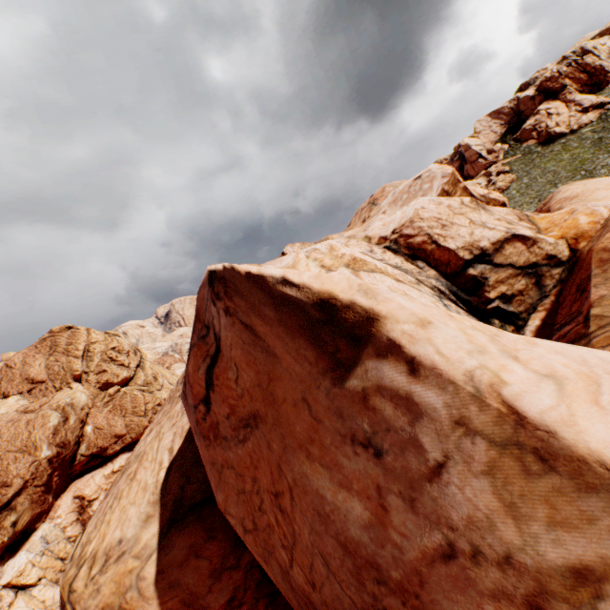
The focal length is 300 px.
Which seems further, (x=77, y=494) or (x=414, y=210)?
(x=77, y=494)

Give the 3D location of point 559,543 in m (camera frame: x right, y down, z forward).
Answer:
(2.36, 2.22, 2.84)

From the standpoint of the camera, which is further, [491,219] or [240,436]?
[491,219]

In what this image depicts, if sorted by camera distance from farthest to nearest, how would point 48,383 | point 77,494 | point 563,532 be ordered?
point 48,383 → point 77,494 → point 563,532

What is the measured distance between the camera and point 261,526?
22.1ft

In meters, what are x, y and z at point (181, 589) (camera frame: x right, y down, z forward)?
(-3.53, 8.13, 8.71)

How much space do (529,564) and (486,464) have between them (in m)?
0.96

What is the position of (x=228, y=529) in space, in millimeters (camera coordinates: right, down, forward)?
(-2366, 6922, 9406)

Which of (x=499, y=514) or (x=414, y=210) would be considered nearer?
(x=499, y=514)

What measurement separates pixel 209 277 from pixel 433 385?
16.5ft

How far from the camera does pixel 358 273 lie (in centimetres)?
1171

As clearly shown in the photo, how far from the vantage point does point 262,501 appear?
6445 millimetres

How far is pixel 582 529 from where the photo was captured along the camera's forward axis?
2746 millimetres

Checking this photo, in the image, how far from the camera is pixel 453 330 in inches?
151

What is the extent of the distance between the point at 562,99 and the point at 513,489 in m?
93.4

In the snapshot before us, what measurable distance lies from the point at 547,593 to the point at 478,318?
14088 mm

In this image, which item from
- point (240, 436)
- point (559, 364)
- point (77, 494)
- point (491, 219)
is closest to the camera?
point (559, 364)

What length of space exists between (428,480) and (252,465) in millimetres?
4045

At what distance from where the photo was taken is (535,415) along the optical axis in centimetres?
298

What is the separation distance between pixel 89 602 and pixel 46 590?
157ft

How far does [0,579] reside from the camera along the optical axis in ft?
124

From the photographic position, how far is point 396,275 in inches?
518

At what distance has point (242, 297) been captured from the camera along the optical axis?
5.29 meters
